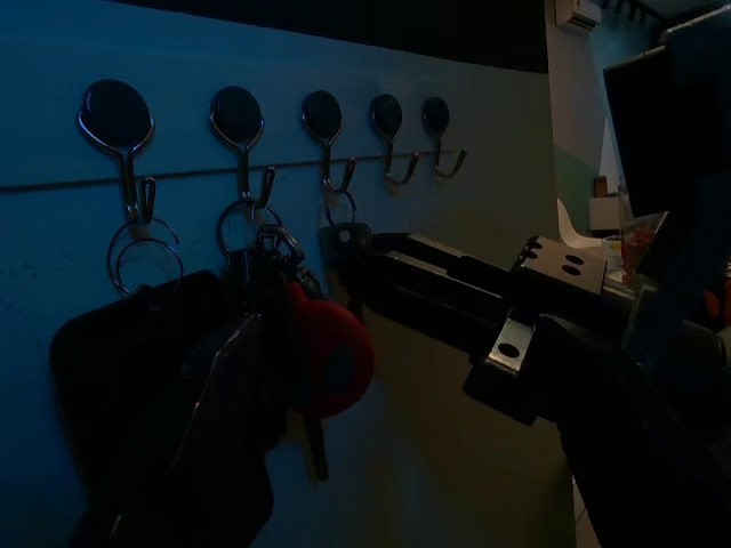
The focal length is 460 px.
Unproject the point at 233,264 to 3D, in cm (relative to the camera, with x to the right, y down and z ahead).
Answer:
(-4.6, -0.4, 16.2)

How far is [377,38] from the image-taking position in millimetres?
227

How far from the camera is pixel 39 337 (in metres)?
0.123

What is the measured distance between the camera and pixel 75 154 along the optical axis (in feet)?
0.415

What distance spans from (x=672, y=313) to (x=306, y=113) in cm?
14.6

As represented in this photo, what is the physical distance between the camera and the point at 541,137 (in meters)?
0.364

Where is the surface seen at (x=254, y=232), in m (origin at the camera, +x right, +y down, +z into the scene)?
(-0.041, -0.016, 0.171)

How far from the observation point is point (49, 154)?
122mm

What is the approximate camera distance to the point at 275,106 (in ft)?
0.585

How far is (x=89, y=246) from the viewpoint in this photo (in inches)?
5.16

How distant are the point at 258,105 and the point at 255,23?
0.035 m

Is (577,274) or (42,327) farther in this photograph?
(577,274)

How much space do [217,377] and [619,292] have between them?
4.83 inches

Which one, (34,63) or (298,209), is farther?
(298,209)

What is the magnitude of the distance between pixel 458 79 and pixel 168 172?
0.199 metres

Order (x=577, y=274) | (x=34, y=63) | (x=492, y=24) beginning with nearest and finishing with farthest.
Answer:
(x=34, y=63)
(x=577, y=274)
(x=492, y=24)

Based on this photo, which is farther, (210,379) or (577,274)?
(577,274)

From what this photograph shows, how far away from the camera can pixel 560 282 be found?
0.466 feet

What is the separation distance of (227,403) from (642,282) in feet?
0.401

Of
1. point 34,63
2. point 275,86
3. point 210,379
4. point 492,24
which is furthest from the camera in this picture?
point 492,24

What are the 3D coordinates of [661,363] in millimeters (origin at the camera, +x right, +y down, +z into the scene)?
(82, 24, 125)

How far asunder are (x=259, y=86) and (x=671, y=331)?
6.15 inches

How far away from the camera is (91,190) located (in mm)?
131
